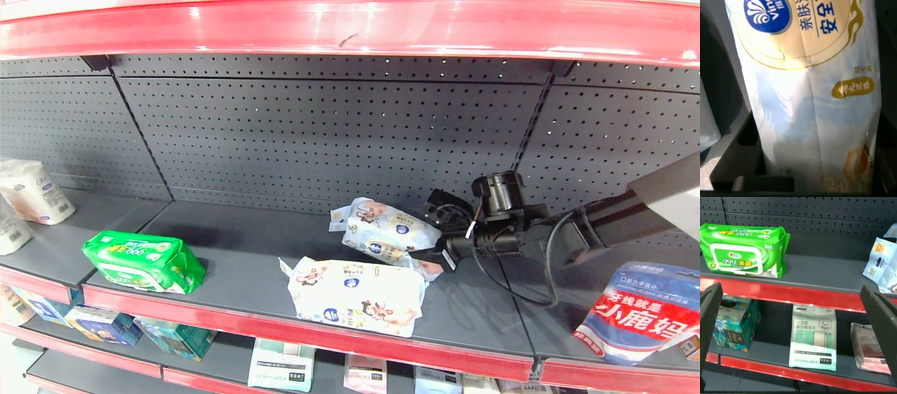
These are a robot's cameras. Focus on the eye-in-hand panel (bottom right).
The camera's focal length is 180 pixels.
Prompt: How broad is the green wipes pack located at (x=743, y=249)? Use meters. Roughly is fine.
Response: approximately 0.11 m

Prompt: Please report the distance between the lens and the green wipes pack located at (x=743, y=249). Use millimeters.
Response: approximately 375 mm

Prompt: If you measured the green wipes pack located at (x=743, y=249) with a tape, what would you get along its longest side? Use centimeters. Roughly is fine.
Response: approximately 19 cm

